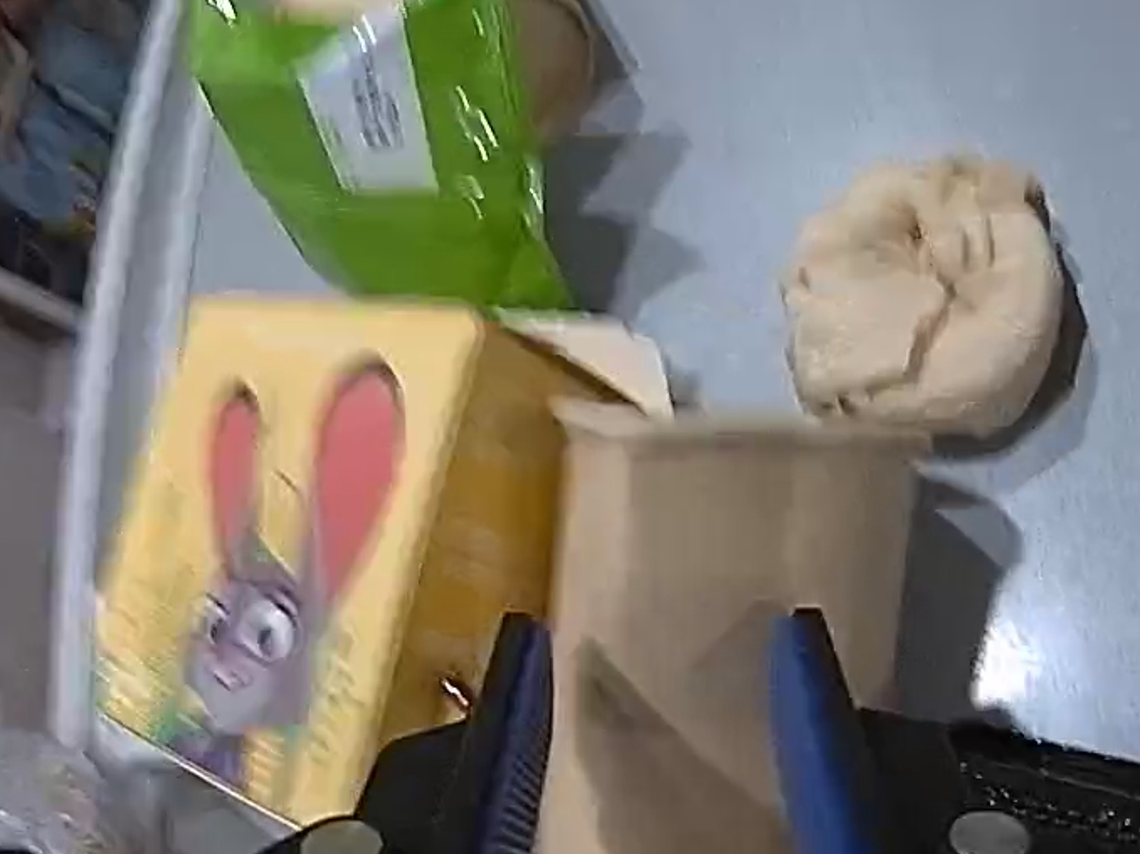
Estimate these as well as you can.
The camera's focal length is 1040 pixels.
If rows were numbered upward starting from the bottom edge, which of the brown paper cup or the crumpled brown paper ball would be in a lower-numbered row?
the brown paper cup
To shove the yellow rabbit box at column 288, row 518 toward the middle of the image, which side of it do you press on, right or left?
left
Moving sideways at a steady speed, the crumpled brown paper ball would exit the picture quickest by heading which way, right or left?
right
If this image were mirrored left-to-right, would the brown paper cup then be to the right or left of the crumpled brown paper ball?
right
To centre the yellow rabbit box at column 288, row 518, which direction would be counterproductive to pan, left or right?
right
